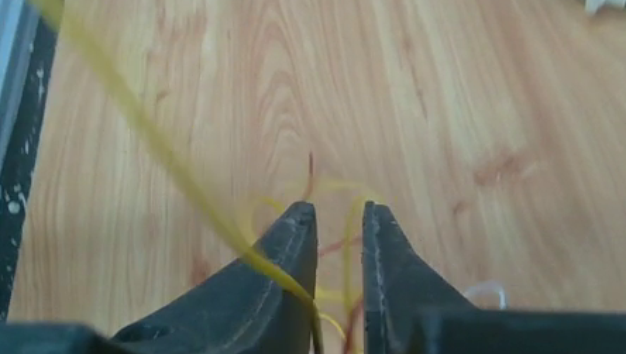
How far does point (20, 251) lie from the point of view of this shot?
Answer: about 0.374 metres
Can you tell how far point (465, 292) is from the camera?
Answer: about 0.287 metres
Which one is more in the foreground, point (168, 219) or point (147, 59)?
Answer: point (168, 219)
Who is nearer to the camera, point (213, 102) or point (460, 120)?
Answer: point (460, 120)
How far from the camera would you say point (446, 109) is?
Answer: about 0.337 metres
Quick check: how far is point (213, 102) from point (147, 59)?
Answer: about 0.070 metres
